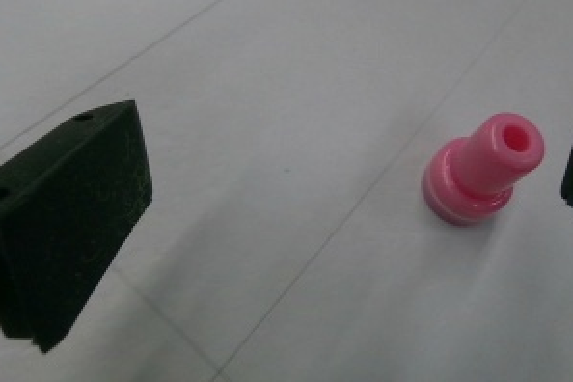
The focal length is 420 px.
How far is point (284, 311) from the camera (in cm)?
11.7
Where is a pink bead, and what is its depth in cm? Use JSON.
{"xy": [481, 163], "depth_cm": 11.3}
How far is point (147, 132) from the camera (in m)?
0.13
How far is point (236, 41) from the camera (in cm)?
15.6
